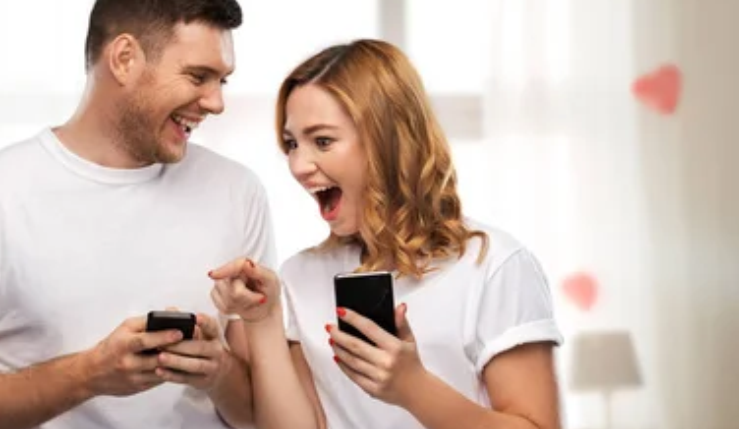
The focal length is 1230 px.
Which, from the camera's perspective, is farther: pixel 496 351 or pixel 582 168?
pixel 582 168

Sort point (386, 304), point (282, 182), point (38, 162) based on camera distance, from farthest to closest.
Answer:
point (282, 182) → point (38, 162) → point (386, 304)

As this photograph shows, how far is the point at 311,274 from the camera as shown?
5.14 ft

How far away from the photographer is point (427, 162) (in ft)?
5.15

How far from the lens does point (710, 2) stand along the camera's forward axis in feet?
11.6

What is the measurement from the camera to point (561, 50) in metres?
3.47

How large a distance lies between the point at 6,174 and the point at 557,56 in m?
2.14

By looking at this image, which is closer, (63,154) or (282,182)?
(63,154)

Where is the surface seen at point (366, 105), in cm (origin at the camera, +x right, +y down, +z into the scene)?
(0, -14, 155)

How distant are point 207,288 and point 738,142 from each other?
2.25 m

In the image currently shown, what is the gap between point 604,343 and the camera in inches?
132

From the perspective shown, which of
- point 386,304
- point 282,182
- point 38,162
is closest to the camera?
point 386,304

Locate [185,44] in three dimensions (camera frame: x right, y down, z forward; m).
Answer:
(-0.25, -0.24, 1.69)

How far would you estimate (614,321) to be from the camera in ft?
11.1

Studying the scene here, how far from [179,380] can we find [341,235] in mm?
291

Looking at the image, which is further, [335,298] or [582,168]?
[582,168]

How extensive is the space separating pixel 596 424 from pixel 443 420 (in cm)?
205

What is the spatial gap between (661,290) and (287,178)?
1075 millimetres

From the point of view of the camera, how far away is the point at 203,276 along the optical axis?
1.64 meters

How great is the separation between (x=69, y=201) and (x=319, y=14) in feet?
6.22

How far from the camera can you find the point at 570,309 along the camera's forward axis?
3345 millimetres

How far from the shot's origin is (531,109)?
11.2 feet

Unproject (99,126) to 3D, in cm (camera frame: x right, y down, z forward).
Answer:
(-37, -12, 169)
